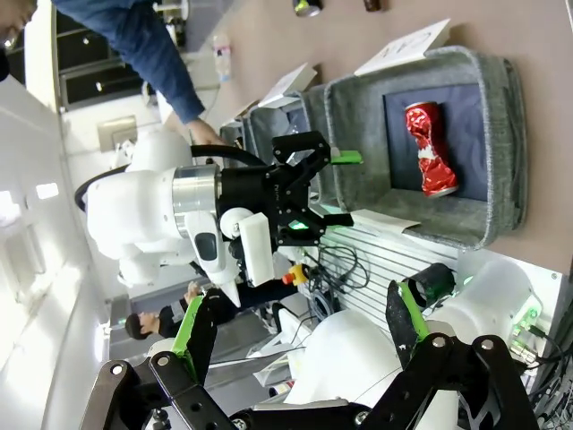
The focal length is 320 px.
The basket @ <501, 134> and pixel <72, 141>: how much farther off is the second one? (Unit: cm)
Answer:
431.0
What distance separates the red can @ <429, 148> from the camera? (Unit: cm)
Answer:
40.8
Identify the one closer to the camera: pixel <414, 321> or pixel <226, 375>.
Answer:
pixel <414, 321>
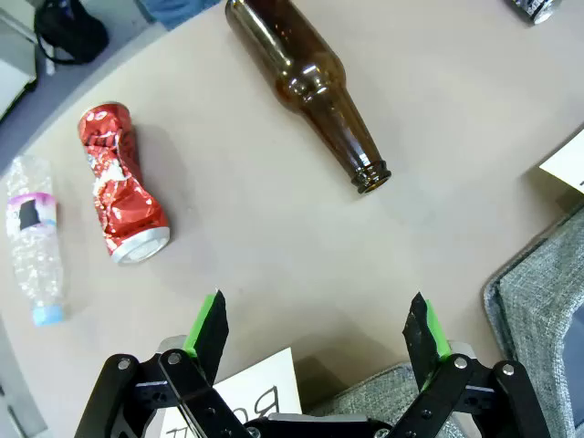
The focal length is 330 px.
What distance separates the crushed red can @ <121, 182> from the camera? (Unit: cm)
Answer:
22.5
Identify the one closer to the camera: pixel <218, 117> or pixel <218, 413>.
Answer:
pixel <218, 413>
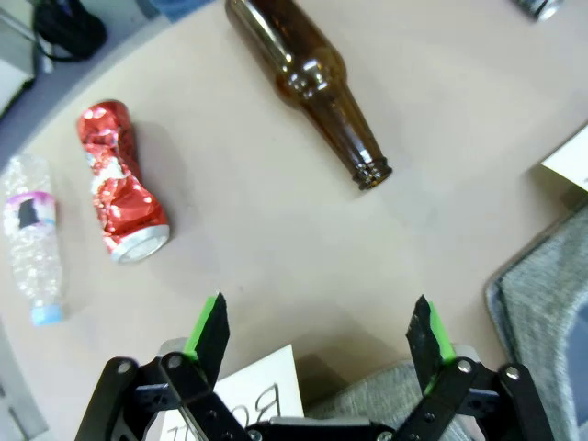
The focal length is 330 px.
What distance separates the crushed red can @ <119, 180> from the camera? (Unit: cm)
Answer:
22.3
Identify the one closer to the camera: pixel <38, 310> or pixel <121, 93>.
Answer:
pixel <38, 310>
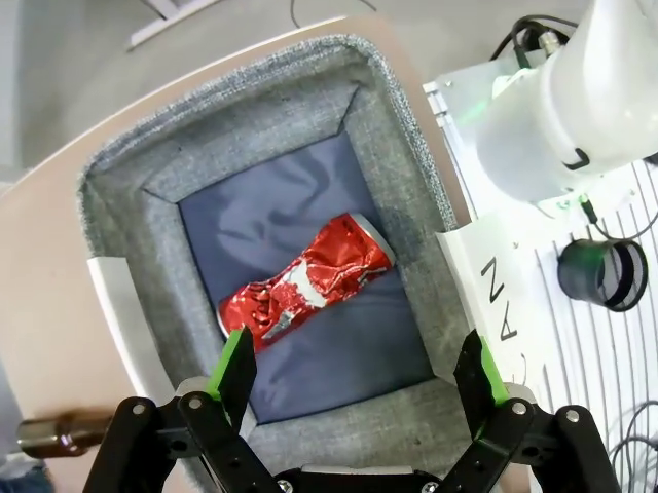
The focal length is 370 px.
What distance separates pixel <500, 456> from the camera? (Unit: cm)
Answer:
7.6
Identify the one closer to the camera: pixel <112, 278> or pixel <577, 454>.
Answer:
pixel <577, 454>
